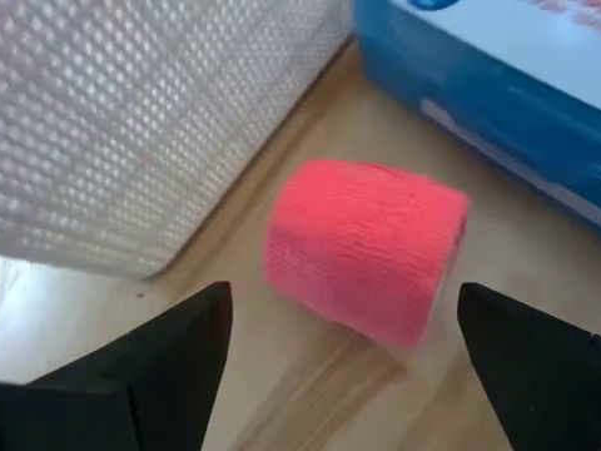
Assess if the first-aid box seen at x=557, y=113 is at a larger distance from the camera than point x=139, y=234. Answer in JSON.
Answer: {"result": false}
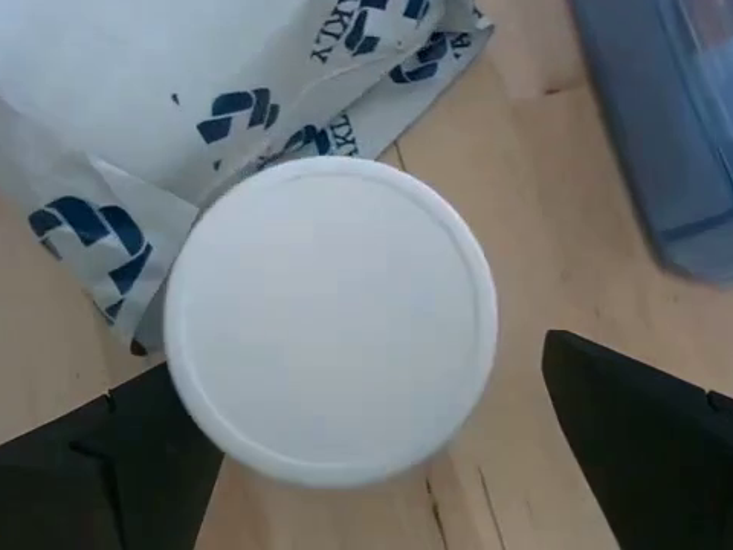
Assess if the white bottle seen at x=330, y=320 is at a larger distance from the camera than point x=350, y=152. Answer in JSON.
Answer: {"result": false}
